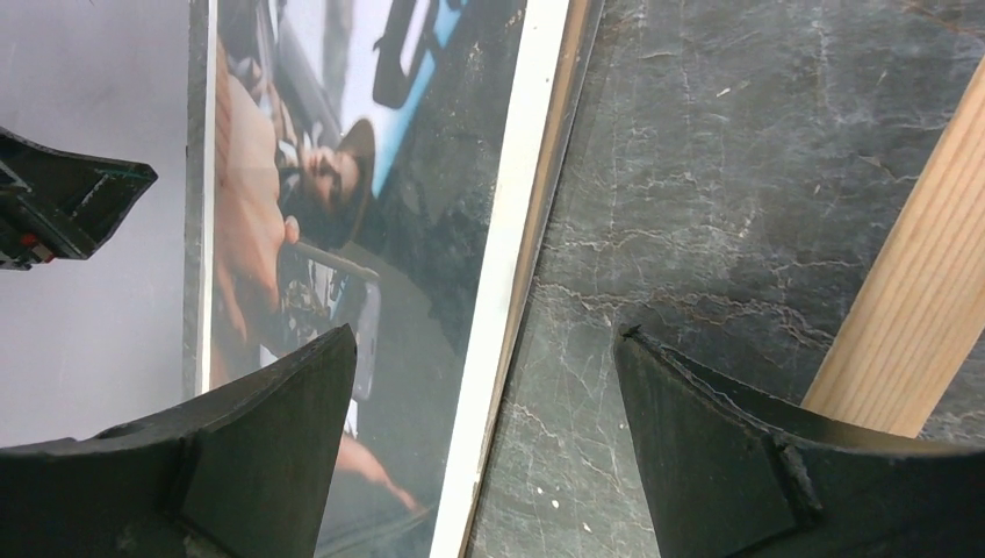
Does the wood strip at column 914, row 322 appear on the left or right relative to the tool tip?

Right

